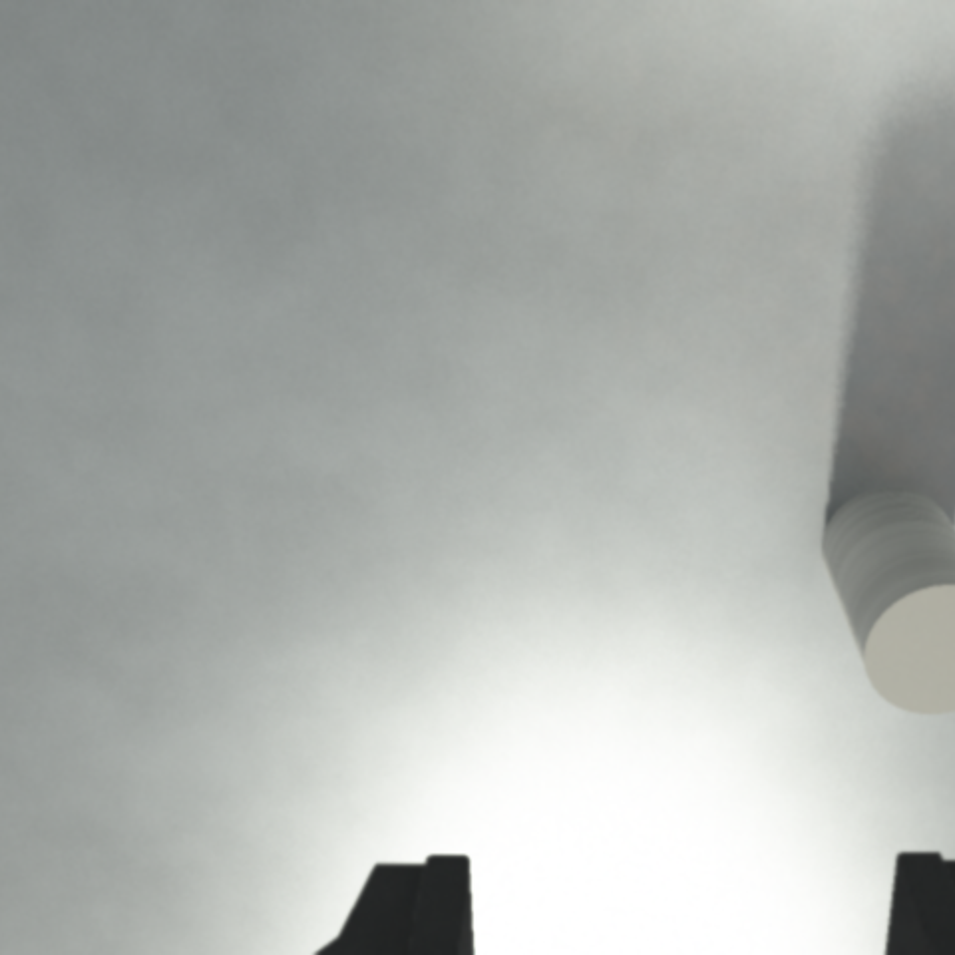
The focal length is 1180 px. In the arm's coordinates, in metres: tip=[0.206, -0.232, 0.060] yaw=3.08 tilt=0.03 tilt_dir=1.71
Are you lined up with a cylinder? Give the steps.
Cylinder: pixel (916, 603)
Going straight down, the gripper lands at: (629, 440)
Error right in the picture: about 0.053 m
Error up in the picture: about -0.016 m
Picture right, in the arm's axes = (cos(yaw), sin(yaw)) = (cos(3.08), sin(3.08)) = (-0.998, 0.062)
Picture up, in the arm's axes = (-sin(yaw), cos(yaw)) = (-0.062, -0.998)
Move = error right * picture right + error up * picture up = 0.053 * (-0.998, 0.062) + (-0.016) * (-0.062, -0.998) = (-0.052, 0.019) m
Target = tip + move = (0.206, -0.232) + (-0.052, 0.019) = (0.154, -0.213) m
Distance to move = sqrt((-0.052)^2 + 0.019^2) = 0.055 m
Lined up (within 0.02 m)? 0.055 >= 0.02, so no
